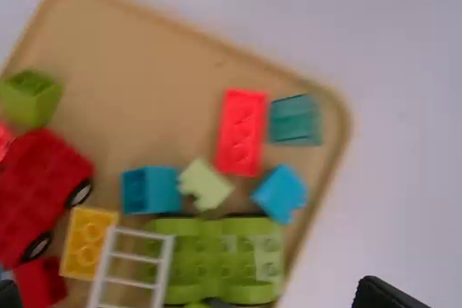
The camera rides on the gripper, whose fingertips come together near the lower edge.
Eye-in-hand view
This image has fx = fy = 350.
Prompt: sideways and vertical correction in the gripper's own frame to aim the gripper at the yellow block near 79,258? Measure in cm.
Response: Move the gripper 7.4cm to the left and 8.3cm down.

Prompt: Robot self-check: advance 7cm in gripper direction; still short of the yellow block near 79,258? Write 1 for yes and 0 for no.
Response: 1

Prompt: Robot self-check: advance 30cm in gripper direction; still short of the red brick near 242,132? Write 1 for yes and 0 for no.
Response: 0

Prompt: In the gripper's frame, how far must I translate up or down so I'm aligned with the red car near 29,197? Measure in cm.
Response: In the end effector's frame, the vertical correction needed to align with the red car near 29,197 is 4.9cm down.

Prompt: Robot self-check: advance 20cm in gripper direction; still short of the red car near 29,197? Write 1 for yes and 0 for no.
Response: 0

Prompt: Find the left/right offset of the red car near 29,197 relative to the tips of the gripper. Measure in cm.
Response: Probably 11.1cm to the left.

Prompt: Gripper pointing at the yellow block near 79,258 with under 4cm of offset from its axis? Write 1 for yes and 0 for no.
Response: 0

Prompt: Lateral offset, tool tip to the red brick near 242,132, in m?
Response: 0.040m to the right, roughly.

